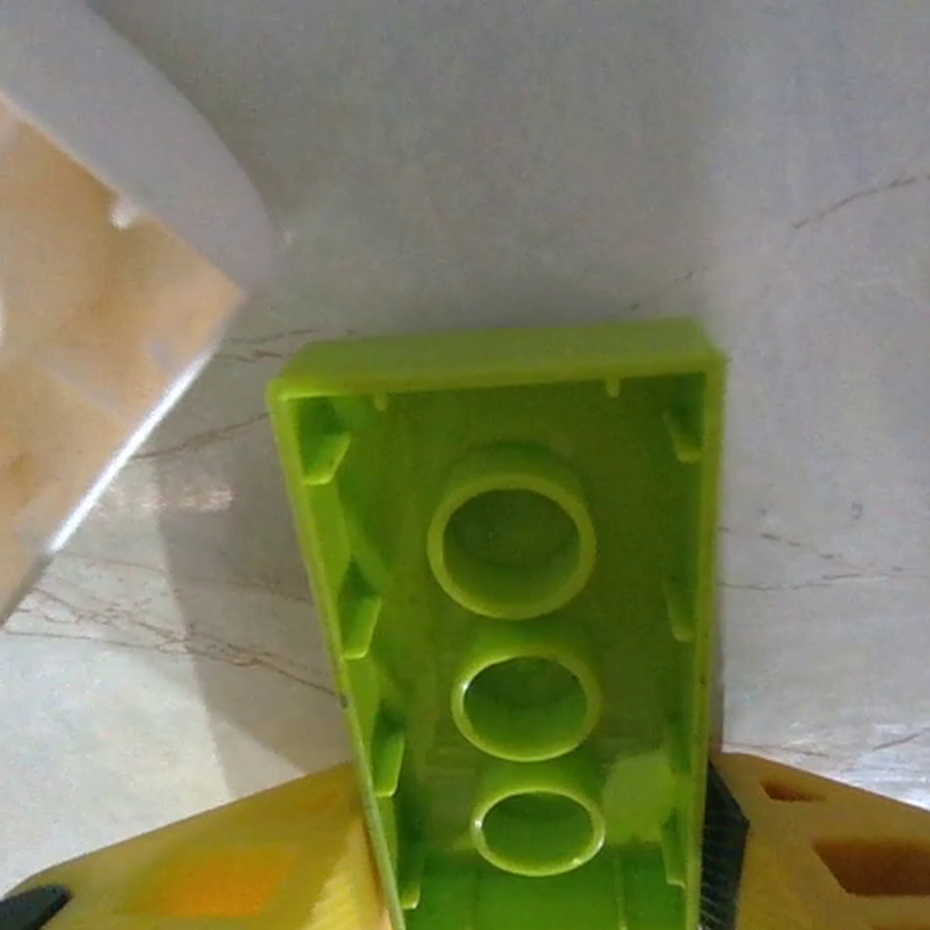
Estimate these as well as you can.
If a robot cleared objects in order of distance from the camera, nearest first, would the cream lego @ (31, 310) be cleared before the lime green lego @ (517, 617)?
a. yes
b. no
a.
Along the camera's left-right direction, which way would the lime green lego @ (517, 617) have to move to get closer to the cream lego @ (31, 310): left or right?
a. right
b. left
b.
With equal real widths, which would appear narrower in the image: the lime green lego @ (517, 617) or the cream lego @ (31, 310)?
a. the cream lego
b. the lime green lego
b.
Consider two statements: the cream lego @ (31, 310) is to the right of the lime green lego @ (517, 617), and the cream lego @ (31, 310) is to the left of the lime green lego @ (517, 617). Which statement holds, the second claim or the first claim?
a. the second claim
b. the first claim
a.
